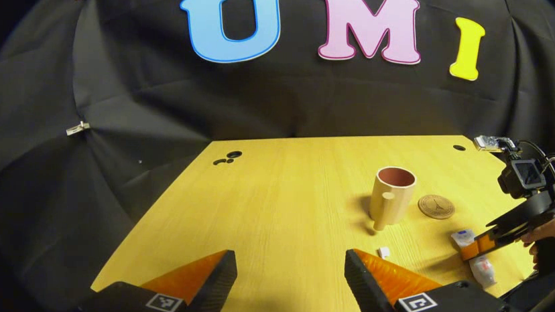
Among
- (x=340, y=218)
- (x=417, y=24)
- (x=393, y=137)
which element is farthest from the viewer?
(x=393, y=137)

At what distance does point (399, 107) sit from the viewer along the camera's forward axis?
2.196ft

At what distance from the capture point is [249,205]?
0.457 meters

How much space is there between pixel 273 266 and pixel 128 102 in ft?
2.490

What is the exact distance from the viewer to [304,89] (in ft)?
2.182

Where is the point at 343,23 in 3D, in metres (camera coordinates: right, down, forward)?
(0.195, -0.468, 0.525)

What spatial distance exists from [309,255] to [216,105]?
1.974 feet

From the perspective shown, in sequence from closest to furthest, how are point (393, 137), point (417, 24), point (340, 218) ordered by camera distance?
1. point (340, 218)
2. point (417, 24)
3. point (393, 137)

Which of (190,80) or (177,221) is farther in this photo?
(190,80)

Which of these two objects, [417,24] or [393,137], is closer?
[417,24]

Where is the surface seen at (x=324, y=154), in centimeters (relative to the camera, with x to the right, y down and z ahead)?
(14.6, -0.6, 66.3)

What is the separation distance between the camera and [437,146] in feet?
2.094

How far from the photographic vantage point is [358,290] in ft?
0.325

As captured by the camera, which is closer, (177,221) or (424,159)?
(177,221)

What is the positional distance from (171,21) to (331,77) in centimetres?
57.8

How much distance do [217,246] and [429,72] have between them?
86.7cm

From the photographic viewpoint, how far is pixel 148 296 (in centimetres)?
6.6

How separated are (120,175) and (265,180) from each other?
61.3 centimetres

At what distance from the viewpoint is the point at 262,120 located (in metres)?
0.732

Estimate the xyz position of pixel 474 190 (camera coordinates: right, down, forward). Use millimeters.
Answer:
(509, 100, 375)

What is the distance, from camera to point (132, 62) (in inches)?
22.32

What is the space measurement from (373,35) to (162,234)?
0.838 meters

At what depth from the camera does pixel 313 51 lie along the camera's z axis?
591mm
